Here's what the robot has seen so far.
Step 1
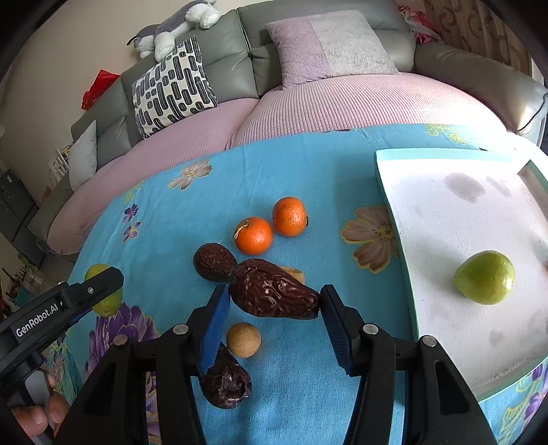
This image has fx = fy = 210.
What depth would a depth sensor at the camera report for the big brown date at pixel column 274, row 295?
10.8 centimetres
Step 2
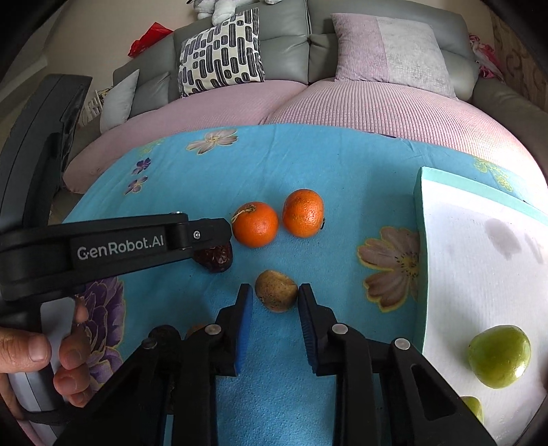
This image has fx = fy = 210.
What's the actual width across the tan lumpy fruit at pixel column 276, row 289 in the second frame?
2.6 centimetres
